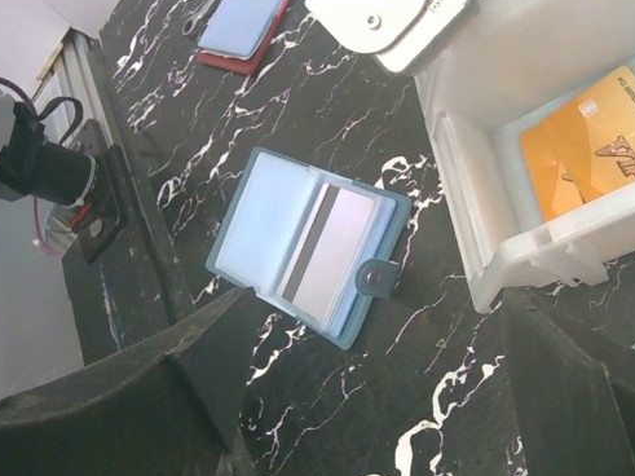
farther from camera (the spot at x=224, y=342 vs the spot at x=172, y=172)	the spot at x=172, y=172
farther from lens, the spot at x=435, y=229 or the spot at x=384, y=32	the spot at x=435, y=229
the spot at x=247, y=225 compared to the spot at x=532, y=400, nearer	the spot at x=532, y=400
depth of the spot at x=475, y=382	29.5 cm
